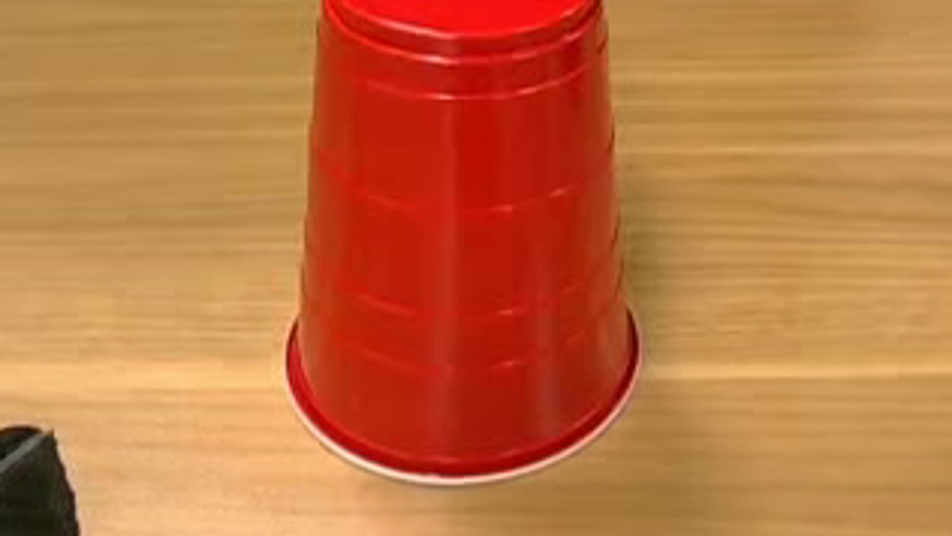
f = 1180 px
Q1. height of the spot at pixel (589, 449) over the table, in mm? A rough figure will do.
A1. 0 mm

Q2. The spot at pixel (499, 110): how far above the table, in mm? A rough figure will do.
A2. 94 mm

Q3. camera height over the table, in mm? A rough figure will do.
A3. 228 mm

